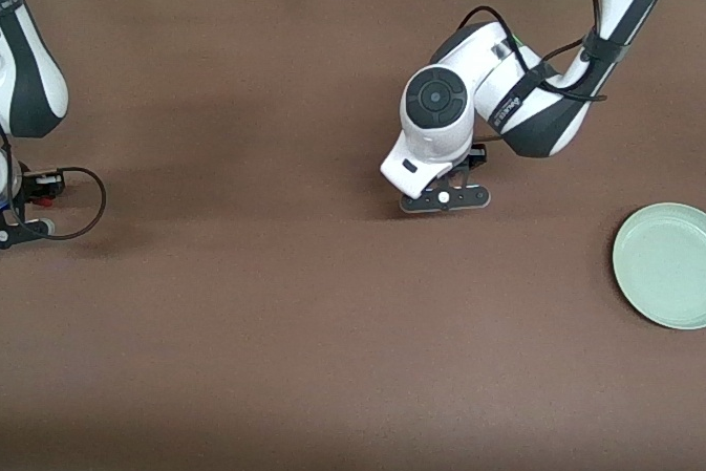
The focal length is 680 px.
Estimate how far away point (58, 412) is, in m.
1.000
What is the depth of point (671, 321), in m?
1.032
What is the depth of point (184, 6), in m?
1.223
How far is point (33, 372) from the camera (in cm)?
102.1
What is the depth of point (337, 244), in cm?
108.0
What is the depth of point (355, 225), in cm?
109.4
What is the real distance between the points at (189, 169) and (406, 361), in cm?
46.4
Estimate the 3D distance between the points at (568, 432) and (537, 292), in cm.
20.6
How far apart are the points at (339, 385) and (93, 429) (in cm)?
36.1
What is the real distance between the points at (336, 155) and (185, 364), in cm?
40.4
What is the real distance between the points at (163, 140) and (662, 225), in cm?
82.1
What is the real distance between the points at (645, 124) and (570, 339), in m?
0.391
